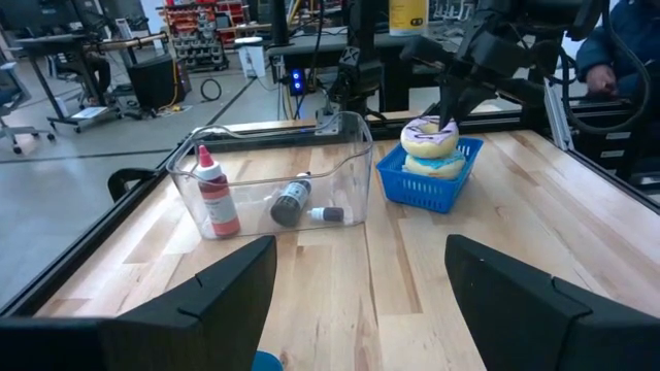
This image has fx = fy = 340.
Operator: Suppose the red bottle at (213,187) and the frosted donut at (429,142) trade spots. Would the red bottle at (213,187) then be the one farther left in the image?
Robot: no
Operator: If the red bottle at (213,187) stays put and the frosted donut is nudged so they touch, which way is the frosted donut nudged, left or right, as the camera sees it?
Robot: left
